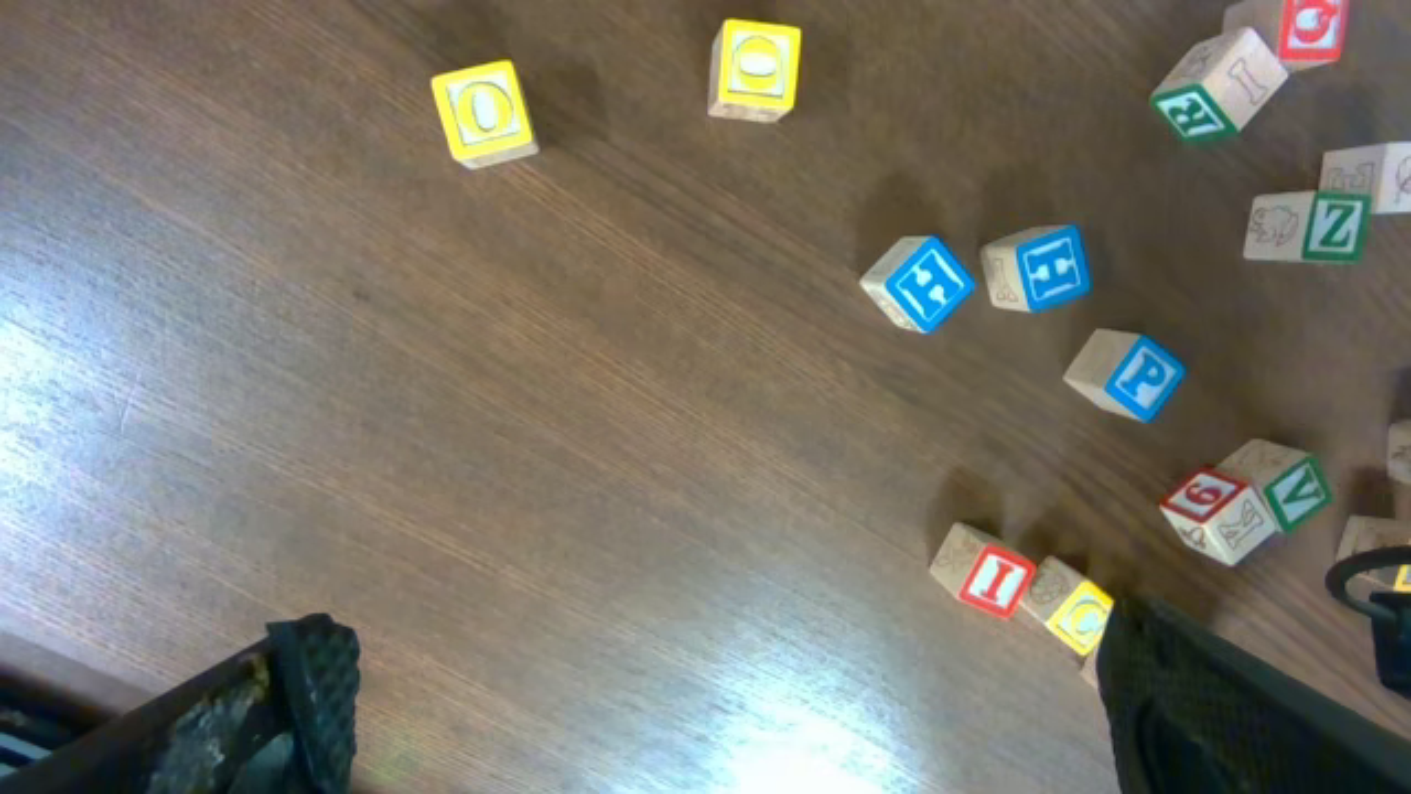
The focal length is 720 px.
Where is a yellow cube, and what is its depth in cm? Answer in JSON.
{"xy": [481, 109], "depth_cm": 26.3}
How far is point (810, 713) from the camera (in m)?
0.366
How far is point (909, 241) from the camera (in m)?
0.310
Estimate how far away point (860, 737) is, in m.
0.373
